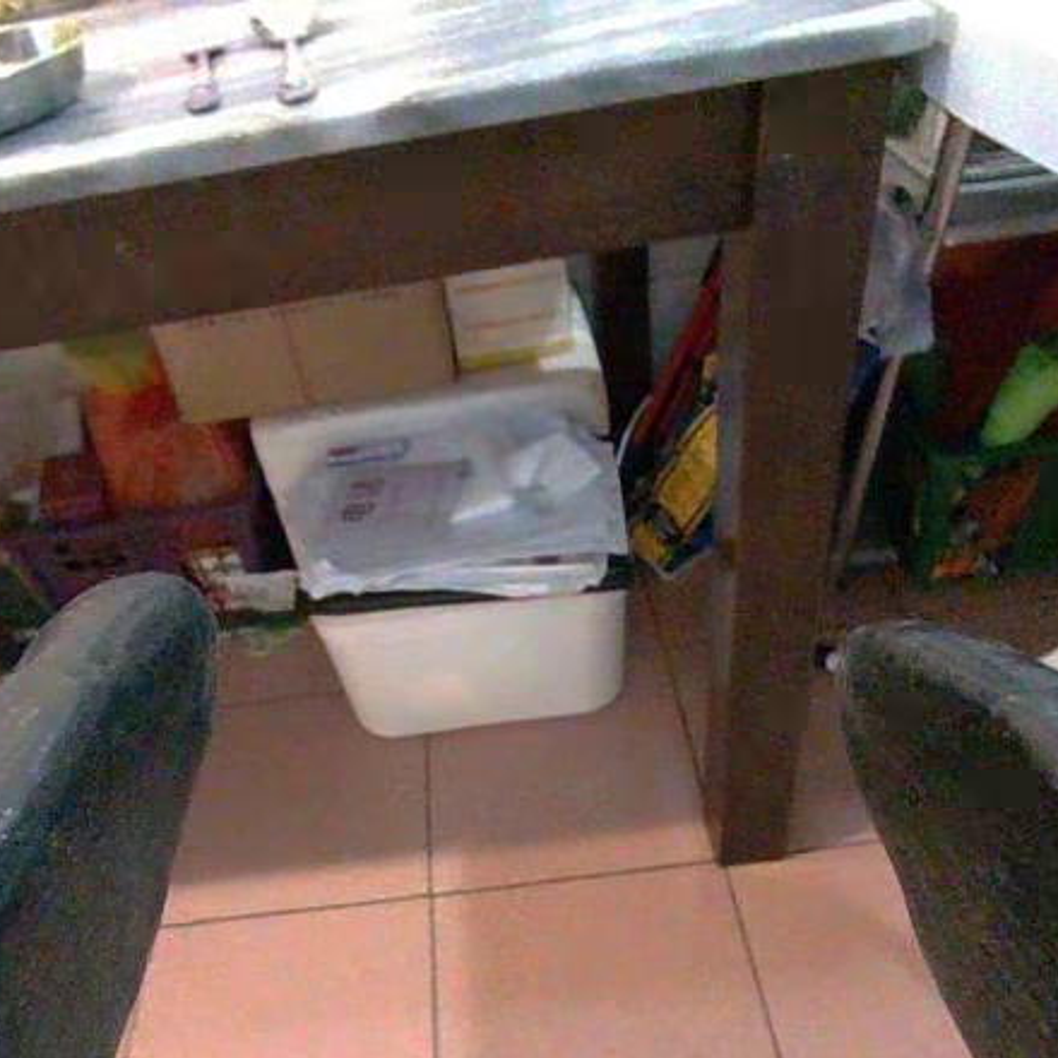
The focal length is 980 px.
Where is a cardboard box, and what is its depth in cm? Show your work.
Location: (357, 347)
Opposite edges: (169, 377), (447, 332)
Apparent span = √((447 − 169)² + (377 − 332)²) = 282 px
Physical span ≈ 29.4 cm
Depth = focal length × physical span / apparent span = 980 × 29.4 / 282 = 102.2 cm
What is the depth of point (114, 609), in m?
0.087
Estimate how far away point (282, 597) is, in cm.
121.2
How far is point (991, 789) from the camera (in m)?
0.076
